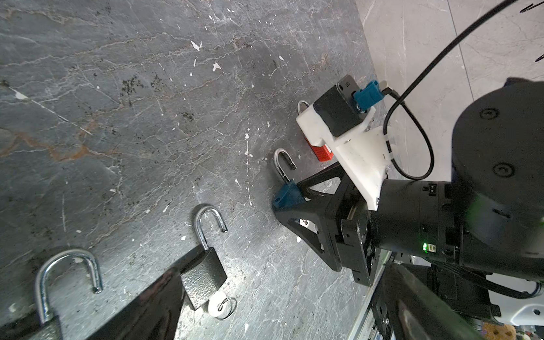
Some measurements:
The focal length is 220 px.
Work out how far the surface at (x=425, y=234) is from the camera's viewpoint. 15.3 cm
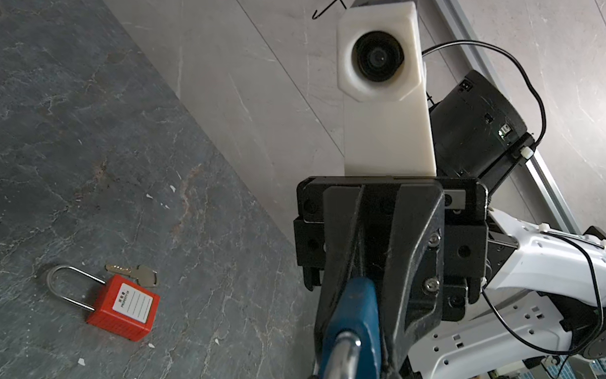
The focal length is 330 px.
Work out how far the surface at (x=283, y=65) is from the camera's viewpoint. 66.0 cm
